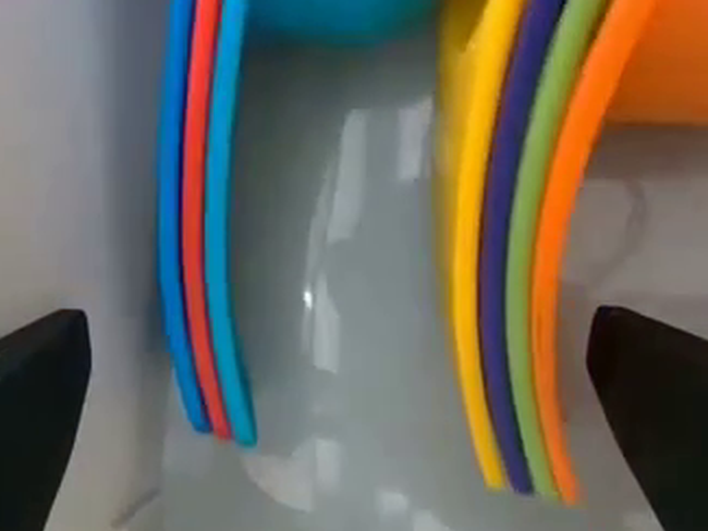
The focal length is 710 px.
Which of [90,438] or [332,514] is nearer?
[90,438]

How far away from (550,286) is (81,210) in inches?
2.67

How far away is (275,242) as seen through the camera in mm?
134

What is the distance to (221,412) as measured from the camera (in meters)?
0.12

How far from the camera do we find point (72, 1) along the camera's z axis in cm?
9.6

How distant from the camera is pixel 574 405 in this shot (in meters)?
0.13

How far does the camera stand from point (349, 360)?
0.13m

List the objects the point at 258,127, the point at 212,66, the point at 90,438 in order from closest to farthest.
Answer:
the point at 212,66, the point at 90,438, the point at 258,127

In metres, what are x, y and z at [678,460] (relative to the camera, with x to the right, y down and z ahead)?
(0.040, 0.024, 0.094)

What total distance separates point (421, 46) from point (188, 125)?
5.3cm

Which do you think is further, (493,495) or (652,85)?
(493,495)

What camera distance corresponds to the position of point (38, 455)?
86 millimetres

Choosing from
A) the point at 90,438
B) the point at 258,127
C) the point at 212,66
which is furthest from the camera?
the point at 258,127

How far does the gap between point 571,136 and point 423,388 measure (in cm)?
6.6

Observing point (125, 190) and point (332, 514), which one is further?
point (332, 514)

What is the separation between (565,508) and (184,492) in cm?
7.1

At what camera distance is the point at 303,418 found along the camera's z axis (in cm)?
13.5

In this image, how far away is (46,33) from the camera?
0.301ft

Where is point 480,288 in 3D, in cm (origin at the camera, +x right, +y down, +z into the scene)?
(1.5, 0.3, 9.0)

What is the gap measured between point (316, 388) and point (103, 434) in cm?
4.0

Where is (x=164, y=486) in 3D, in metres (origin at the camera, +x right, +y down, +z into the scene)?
(-0.038, 0.044, 0.139)

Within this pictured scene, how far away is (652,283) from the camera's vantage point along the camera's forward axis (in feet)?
0.41

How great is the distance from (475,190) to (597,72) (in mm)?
19
